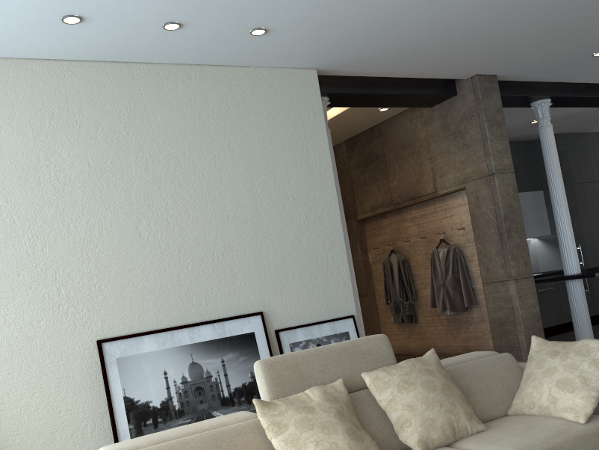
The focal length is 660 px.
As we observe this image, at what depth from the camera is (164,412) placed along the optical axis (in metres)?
4.27

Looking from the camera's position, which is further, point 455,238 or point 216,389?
point 455,238

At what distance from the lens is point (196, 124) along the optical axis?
4830mm

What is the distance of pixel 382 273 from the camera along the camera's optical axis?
26.4 feet

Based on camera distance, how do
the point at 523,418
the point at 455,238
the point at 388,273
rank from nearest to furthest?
the point at 523,418
the point at 455,238
the point at 388,273

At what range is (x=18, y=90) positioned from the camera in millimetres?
4278

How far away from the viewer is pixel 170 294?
4536 mm

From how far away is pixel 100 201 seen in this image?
4411mm

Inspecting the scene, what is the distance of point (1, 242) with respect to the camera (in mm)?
4086

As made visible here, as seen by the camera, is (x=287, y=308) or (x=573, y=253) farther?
(x=573, y=253)

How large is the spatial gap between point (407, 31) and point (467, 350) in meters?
3.51

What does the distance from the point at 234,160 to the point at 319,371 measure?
2.12 m

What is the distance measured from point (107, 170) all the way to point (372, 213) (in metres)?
4.09

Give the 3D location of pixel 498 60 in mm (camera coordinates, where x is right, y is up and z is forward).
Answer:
(1790, 1479, 5954)

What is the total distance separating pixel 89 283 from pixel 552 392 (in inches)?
112

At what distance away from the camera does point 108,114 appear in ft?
14.9

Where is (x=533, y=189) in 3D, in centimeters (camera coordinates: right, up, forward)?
(367, 56, 1033)

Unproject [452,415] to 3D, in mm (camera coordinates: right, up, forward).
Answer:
(759, -944, 3238)

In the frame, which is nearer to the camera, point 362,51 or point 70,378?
point 70,378

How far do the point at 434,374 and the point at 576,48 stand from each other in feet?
13.0

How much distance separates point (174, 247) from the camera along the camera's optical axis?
4601 millimetres

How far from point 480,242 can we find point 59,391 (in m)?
4.09

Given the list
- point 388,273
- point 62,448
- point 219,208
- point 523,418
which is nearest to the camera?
point 523,418
